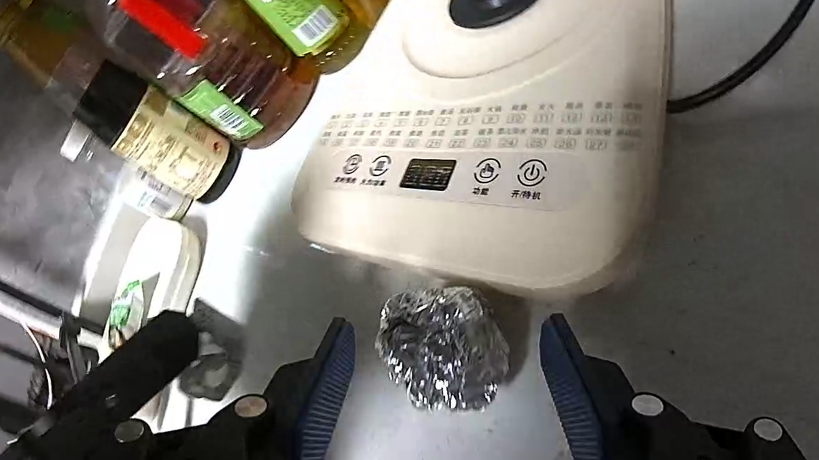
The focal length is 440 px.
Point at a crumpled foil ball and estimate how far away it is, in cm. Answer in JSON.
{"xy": [444, 354], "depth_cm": 12.9}
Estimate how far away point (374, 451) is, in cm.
16.0
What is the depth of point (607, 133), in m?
0.139
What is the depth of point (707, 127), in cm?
14.8
